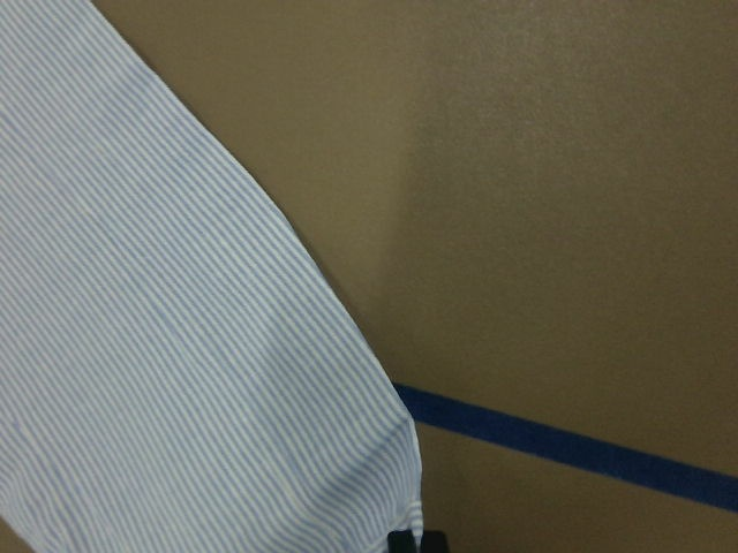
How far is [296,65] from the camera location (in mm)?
180

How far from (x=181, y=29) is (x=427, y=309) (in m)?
0.13

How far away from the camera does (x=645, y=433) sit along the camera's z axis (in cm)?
15.9

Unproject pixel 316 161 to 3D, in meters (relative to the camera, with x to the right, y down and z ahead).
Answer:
(-0.018, -0.038, 0.177)

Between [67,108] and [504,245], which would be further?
[67,108]

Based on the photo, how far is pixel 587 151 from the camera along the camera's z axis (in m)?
0.17

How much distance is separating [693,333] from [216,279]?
15.0 centimetres

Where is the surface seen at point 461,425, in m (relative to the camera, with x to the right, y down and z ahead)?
(0.029, 0.047, 0.166)

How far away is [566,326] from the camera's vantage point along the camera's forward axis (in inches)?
6.44

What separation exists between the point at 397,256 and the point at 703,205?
0.09 metres

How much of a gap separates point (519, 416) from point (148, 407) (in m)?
0.12

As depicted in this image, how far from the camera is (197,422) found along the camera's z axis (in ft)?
0.58

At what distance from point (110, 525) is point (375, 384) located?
102 millimetres

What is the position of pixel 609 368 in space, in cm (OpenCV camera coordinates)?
(7.2, 2.8, 16.1)

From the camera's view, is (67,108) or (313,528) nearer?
(313,528)

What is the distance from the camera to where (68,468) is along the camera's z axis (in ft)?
0.60

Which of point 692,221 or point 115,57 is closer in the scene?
point 692,221

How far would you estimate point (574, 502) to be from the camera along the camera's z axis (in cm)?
16.1

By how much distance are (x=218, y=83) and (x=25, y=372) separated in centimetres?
12.1

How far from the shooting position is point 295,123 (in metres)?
0.18

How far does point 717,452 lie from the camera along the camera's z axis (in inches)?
6.15
